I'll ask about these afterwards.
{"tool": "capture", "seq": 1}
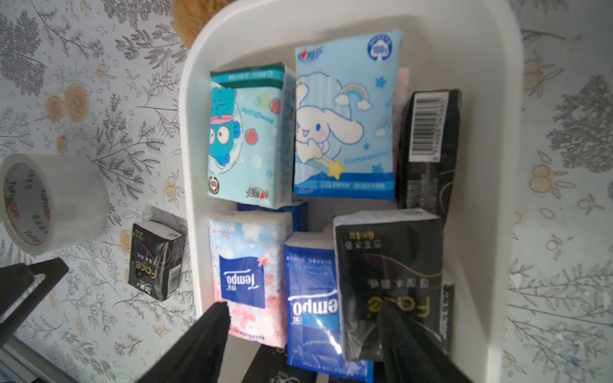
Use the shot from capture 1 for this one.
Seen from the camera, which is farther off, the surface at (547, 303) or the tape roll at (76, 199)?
tape roll at (76, 199)

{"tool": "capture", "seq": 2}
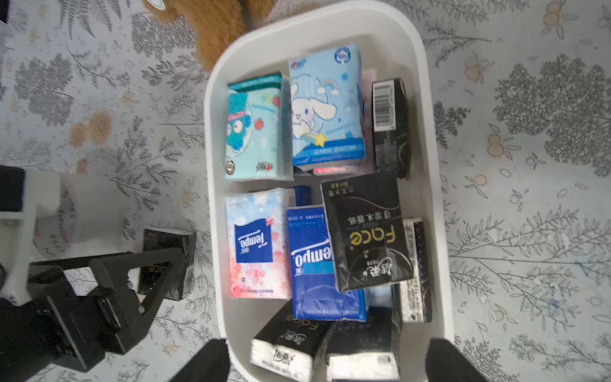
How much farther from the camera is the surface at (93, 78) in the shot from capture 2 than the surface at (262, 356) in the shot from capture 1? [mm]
219

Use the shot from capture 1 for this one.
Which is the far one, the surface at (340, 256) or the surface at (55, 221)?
surface at (55, 221)

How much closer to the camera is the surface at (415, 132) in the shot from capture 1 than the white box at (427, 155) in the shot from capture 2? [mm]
53

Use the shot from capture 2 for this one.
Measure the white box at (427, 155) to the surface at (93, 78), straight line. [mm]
411

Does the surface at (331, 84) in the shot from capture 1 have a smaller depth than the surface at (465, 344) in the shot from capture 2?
yes

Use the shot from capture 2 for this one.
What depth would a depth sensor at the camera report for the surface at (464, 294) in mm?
205

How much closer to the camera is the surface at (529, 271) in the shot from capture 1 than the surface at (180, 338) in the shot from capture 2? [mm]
164

